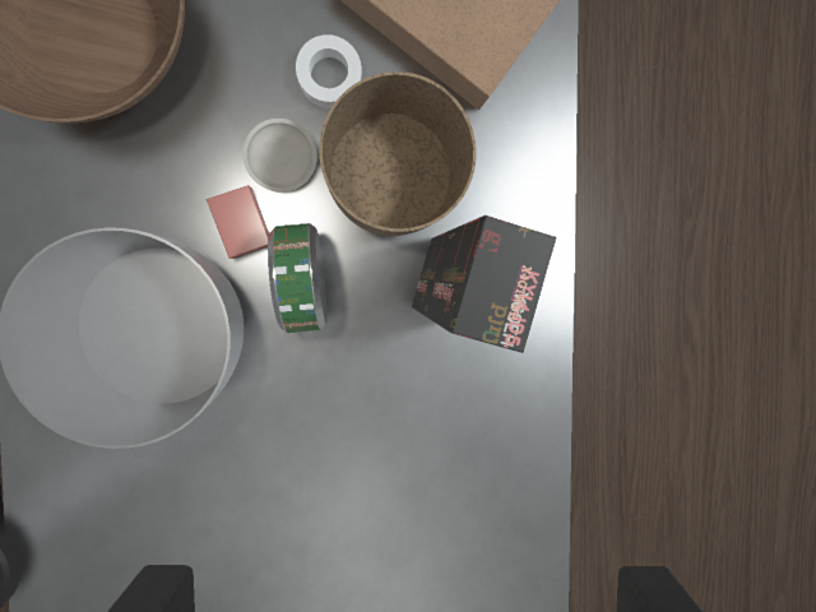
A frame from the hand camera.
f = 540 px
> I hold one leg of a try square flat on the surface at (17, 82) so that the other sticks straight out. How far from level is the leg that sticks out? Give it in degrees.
37
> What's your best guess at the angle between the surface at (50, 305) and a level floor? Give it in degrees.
84
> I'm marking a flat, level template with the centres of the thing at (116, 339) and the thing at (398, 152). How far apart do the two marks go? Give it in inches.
9
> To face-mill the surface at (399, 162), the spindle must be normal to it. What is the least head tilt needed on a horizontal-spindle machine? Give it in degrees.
90
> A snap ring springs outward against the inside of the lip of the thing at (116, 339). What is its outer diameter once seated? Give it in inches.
6
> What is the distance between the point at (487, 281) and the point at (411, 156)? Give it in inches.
9
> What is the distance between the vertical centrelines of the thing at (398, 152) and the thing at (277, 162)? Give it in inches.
4
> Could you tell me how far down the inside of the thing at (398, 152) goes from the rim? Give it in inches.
3
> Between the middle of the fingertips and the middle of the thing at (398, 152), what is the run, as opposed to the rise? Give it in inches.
6
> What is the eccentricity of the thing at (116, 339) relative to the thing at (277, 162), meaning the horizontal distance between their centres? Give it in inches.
7
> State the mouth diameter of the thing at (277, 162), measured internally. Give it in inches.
2
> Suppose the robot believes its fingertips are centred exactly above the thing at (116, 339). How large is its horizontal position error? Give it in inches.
7
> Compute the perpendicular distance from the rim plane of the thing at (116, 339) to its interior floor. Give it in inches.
3
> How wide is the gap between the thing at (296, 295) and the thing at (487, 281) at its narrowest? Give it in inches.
3
